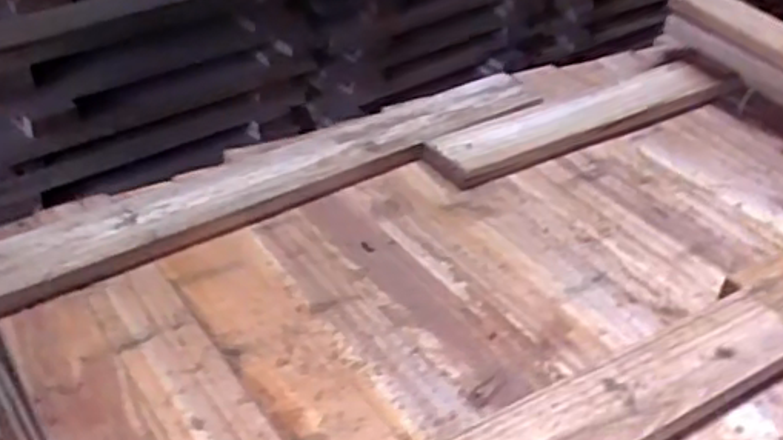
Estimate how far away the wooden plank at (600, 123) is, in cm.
87.9
